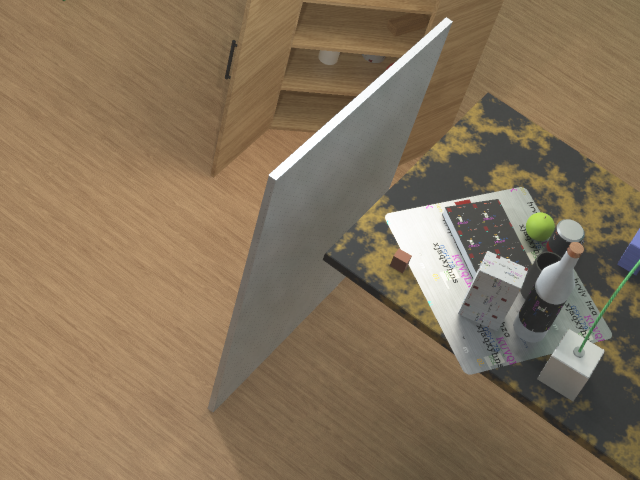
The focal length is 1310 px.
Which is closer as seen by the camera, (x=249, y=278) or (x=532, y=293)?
(x=532, y=293)

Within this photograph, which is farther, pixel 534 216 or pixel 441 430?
pixel 441 430

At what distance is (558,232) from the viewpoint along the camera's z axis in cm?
294.4

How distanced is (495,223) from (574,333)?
366mm

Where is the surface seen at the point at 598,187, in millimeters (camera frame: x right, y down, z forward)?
(686, -129, 3223)

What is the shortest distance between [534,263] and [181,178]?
156.7 centimetres

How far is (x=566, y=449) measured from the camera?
12.530 feet

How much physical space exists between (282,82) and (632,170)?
1.295m

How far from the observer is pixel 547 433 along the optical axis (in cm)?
384.0

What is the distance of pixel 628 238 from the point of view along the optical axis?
10.299 feet

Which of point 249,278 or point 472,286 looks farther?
point 249,278

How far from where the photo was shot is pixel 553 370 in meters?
2.784

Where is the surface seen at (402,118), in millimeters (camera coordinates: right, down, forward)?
(218, -321, 3460)

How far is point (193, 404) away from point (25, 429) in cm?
46.4

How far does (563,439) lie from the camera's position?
3.838 m

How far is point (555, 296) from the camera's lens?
108.38 inches

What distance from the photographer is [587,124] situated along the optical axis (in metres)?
4.672

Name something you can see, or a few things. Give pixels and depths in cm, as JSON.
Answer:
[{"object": "block", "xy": [400, 260], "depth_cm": 291.0}, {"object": "box", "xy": [493, 291], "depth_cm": 280.0}]
